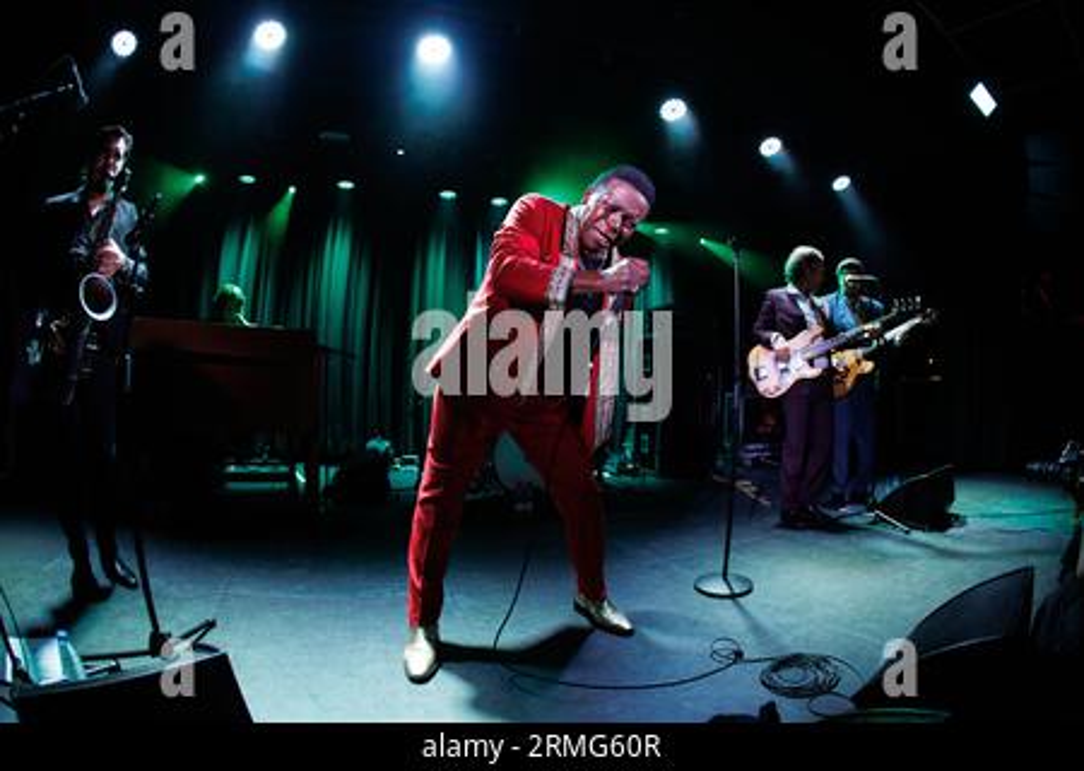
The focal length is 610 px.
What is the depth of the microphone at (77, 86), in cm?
196.5
